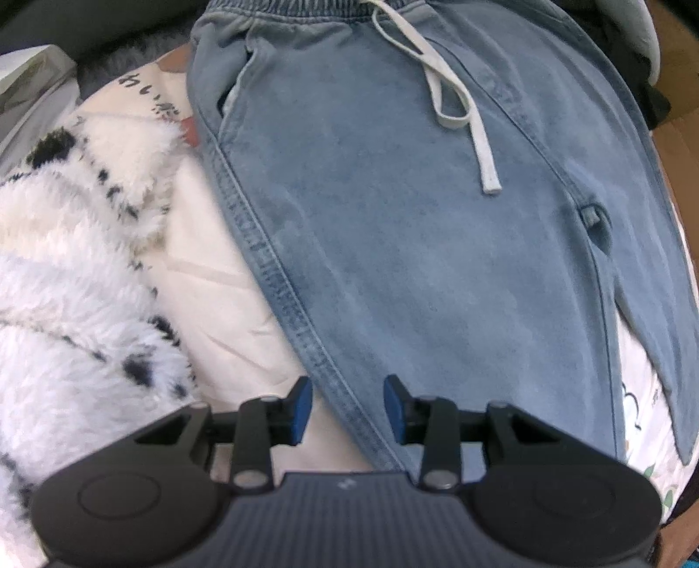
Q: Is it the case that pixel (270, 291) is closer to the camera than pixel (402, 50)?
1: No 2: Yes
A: 2
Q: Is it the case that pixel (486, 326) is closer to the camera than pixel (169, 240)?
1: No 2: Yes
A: 1
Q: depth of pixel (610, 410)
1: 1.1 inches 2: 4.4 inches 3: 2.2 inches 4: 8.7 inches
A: 4
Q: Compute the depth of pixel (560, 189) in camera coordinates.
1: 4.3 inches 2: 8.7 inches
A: 2
